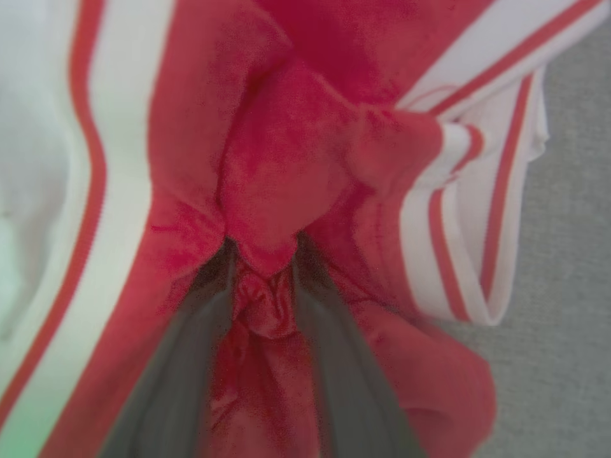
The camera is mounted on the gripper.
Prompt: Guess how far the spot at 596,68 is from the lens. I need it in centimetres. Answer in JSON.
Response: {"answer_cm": 11.5}

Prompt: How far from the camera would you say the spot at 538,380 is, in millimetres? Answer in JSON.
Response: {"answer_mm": 115}

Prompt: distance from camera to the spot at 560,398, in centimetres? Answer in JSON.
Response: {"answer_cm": 11.6}

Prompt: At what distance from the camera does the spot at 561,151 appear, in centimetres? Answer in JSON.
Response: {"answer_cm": 11.4}

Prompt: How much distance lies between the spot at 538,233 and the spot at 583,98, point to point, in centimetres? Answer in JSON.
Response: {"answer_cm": 5.2}

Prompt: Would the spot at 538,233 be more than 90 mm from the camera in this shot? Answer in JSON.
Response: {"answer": true}

